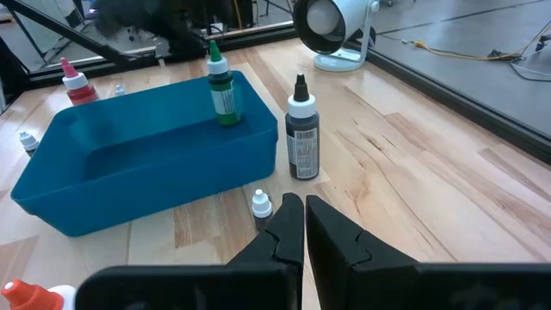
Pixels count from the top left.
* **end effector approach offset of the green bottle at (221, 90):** 11.8 in
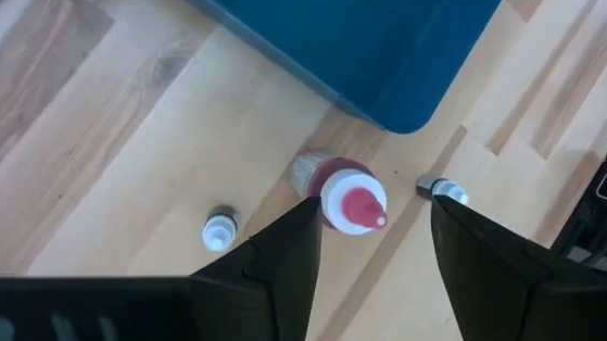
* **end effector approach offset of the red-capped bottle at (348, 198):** 1.4 in
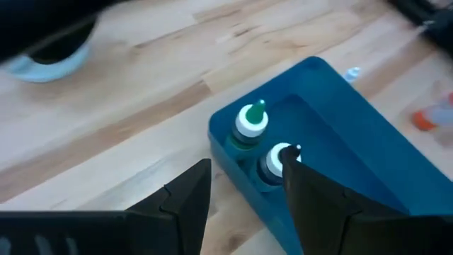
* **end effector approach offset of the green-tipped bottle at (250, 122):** 3.7 in
